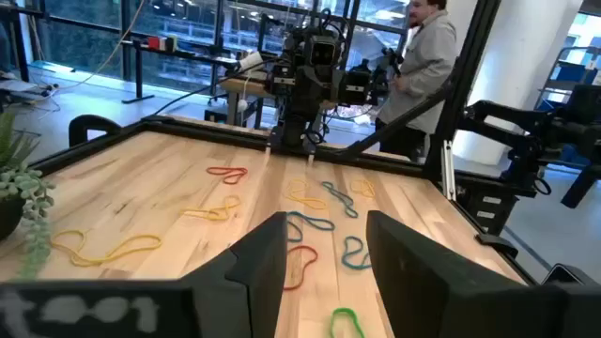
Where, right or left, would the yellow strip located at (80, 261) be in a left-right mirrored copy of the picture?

Right.

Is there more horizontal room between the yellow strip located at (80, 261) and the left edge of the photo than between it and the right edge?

No.

